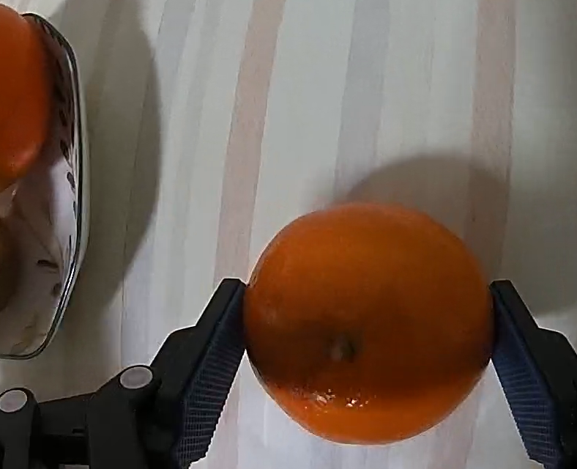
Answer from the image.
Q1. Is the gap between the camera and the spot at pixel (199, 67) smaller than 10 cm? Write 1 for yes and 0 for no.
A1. 0

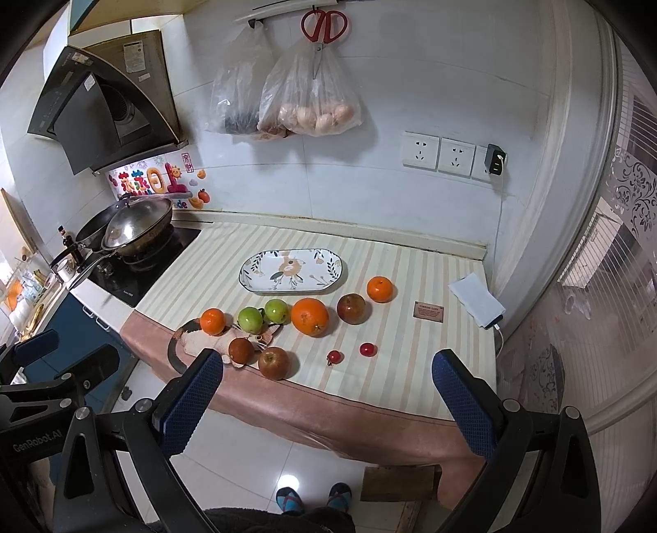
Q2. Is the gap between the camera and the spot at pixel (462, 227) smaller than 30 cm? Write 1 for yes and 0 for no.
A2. 0

